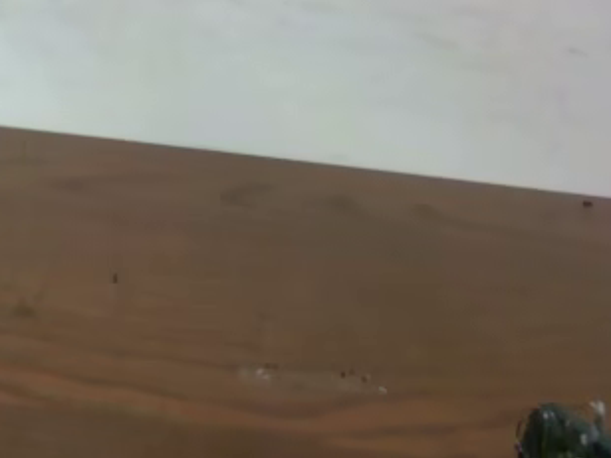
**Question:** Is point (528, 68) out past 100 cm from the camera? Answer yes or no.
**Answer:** No.

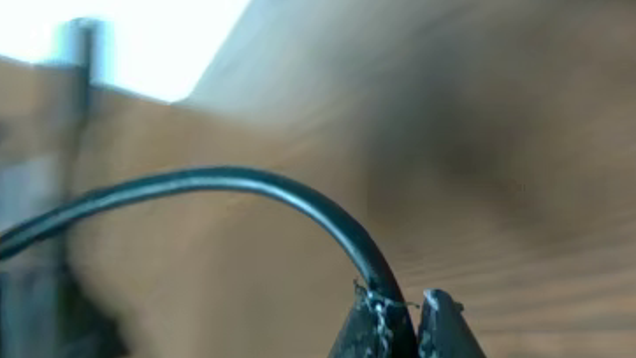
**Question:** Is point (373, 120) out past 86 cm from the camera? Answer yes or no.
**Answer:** No.

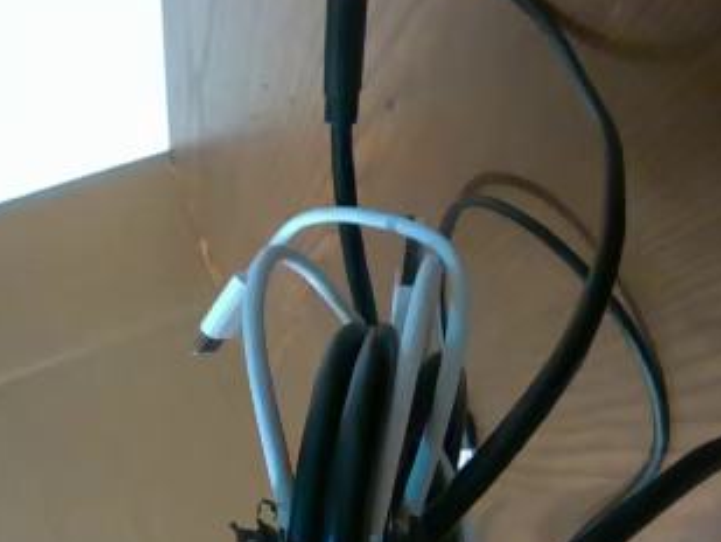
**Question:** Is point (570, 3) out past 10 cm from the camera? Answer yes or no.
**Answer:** Yes.

